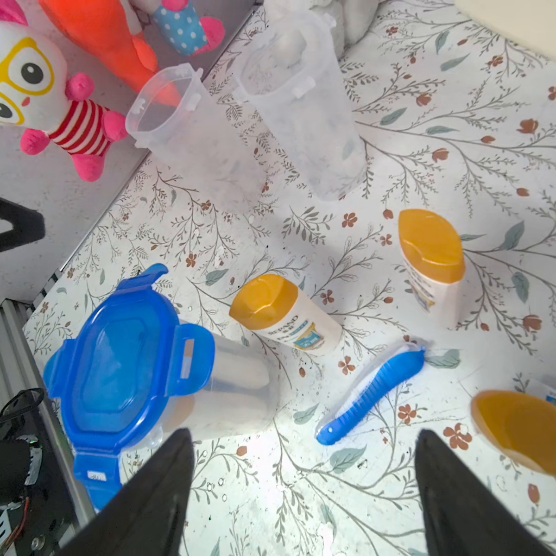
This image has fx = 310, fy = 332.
**Question:** Which one's nearer to the gripper jaws — the blue lid at (x=136, y=360) or the toothbrush at (x=401, y=362)?
**Answer:** blue lid

